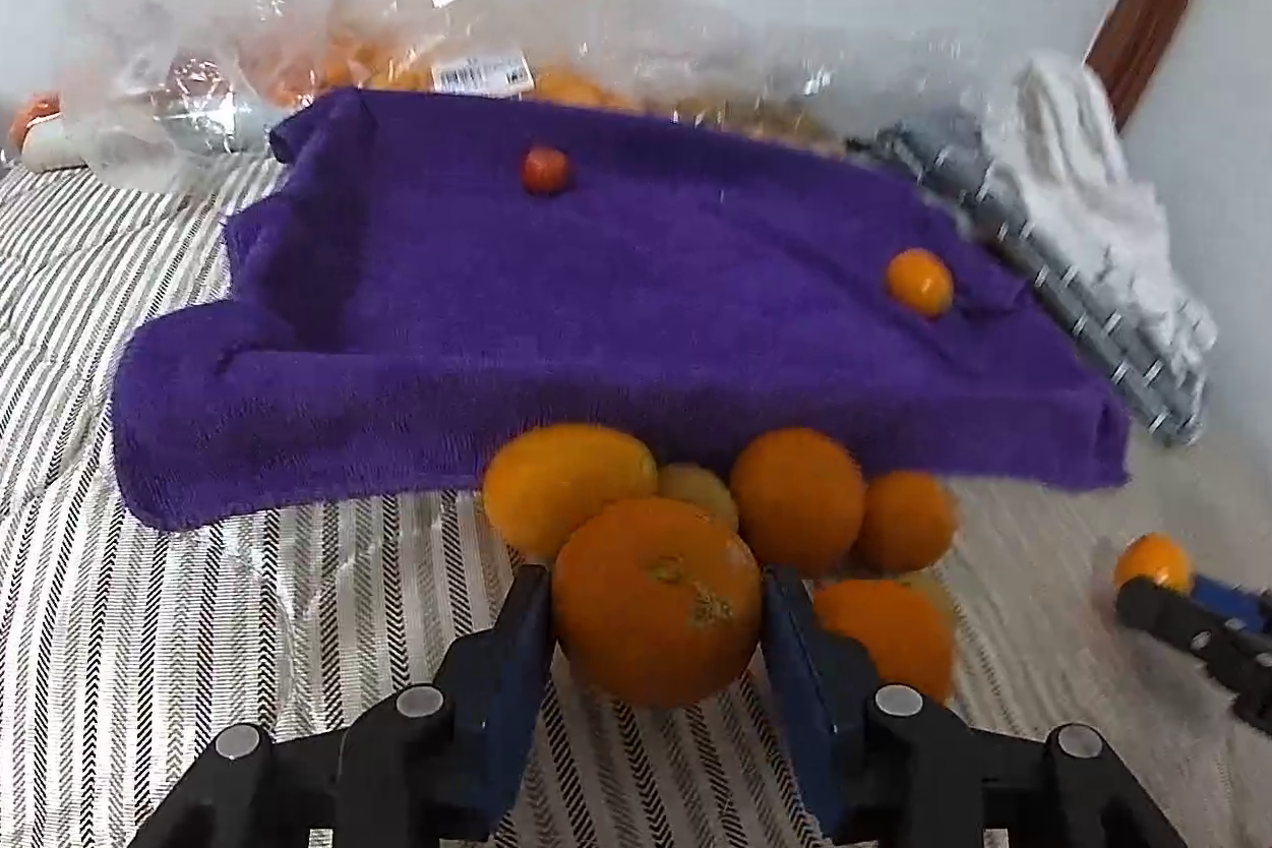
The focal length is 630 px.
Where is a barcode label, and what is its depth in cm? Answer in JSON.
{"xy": [494, 77], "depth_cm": 31.5}
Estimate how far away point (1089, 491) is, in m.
0.24
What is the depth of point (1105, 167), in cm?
34.1
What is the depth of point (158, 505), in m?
0.12
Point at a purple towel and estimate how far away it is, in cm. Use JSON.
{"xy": [415, 311], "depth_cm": 19.5}
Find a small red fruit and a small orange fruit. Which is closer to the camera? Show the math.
Small red fruit: at (545, 169), depth ≈ 26.4 cm
Small orange fruit: at (658, 591), depth ≈ 10.4 cm
Comparison: 10.4 < 26.4
Closer to the camera: small orange fruit
